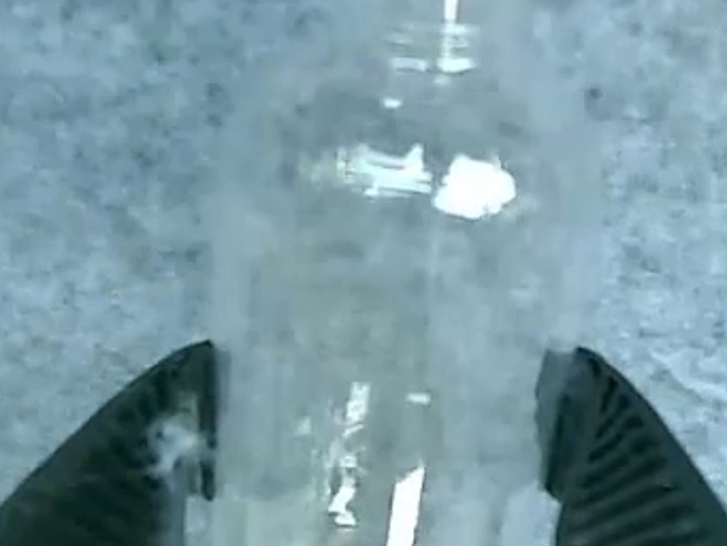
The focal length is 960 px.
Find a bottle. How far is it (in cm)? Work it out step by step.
Location: (408, 193)
Edges: (219, 282), (566, 296)
Size in the image = sqrt((566 - 219)^2 + (296 - 282)^2) = 347 px
Actual size ≈ 4.7 cm
Depth = focal length * actual size / size in the image = 960 * 4.7 / 347 = 13.0 cm
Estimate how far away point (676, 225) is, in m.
0.130
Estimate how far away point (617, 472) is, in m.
0.100
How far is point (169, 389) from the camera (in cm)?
11.1
